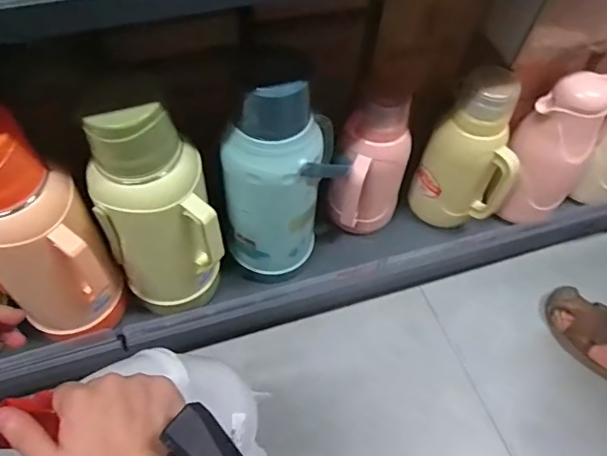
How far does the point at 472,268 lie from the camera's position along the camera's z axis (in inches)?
40.40

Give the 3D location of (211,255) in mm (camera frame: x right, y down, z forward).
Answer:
(-127, 38, 675)

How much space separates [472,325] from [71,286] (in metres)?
0.727

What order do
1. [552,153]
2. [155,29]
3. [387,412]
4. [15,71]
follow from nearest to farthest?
[15,71] → [155,29] → [552,153] → [387,412]

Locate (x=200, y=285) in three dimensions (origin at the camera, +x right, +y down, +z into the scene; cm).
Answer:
(-16.0, 8.9, 75.7)

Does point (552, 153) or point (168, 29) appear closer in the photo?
point (168, 29)

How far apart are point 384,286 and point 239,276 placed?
29.9 cm

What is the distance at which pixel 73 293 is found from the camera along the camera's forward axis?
66.2 cm

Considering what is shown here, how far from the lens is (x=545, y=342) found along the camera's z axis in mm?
945

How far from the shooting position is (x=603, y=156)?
2.917ft

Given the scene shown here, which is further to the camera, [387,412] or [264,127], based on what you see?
[387,412]

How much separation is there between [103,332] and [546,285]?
0.832 meters

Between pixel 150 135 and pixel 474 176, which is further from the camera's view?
pixel 474 176

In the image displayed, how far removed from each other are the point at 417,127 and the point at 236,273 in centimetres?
40.9

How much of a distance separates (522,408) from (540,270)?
0.285 m

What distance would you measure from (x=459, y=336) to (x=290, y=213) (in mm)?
468

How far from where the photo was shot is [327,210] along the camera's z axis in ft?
2.848

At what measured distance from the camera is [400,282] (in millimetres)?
963

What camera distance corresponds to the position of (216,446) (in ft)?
1.086

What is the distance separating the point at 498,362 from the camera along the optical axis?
939 mm

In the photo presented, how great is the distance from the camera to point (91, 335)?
2.430 feet

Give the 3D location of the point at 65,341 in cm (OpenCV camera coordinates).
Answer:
(-35.5, 16.9, 72.1)

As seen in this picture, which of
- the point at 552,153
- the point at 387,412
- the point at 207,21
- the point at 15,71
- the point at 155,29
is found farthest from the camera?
the point at 387,412
